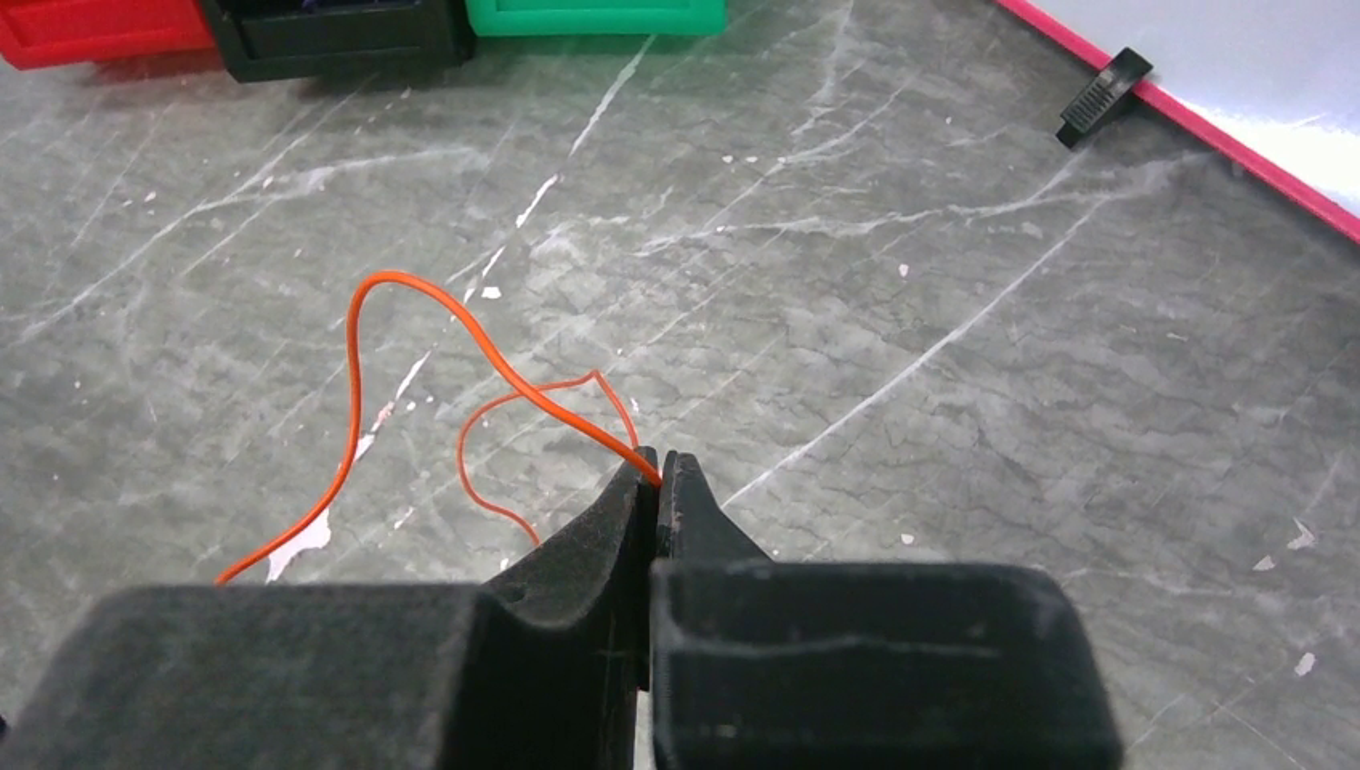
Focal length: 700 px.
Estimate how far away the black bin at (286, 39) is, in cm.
33.4
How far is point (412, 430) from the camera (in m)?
0.296
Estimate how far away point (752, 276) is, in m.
0.295
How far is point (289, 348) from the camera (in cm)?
31.8
